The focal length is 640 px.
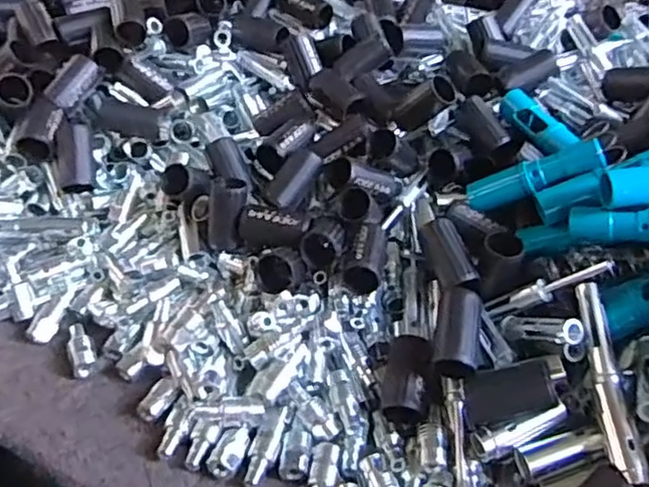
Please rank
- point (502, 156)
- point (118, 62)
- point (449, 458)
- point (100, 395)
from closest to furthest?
point (449, 458) < point (100, 395) < point (502, 156) < point (118, 62)

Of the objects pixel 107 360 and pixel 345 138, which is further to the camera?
pixel 345 138

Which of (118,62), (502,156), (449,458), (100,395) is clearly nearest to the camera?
(449,458)

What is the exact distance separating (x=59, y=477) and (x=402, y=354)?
0.272m

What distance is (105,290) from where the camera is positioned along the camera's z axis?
60.9 cm

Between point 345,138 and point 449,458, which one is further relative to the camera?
point 345,138

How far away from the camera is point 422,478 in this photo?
1.547ft

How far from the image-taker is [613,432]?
0.427 m

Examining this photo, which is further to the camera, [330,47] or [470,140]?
[330,47]

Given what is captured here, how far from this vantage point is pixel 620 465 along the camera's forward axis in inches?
16.33

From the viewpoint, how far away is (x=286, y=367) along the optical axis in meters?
0.518

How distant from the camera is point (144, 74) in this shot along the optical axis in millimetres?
690

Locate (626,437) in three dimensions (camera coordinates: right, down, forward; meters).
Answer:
(0.201, 0.129, 0.420)

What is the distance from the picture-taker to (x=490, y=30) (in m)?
0.729

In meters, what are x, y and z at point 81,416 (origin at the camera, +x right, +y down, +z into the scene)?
(-0.190, 0.136, 0.522)

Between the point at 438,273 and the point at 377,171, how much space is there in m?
0.125

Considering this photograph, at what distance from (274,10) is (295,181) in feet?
0.962

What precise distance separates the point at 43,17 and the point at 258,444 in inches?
21.02

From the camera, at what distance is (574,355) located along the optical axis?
18.47 inches

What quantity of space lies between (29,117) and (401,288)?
40.6 centimetres

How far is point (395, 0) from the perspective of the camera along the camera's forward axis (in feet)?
2.564

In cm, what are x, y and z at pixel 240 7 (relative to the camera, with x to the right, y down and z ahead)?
(-10.3, -29.2, 79.6)

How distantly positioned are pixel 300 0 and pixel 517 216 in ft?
1.229
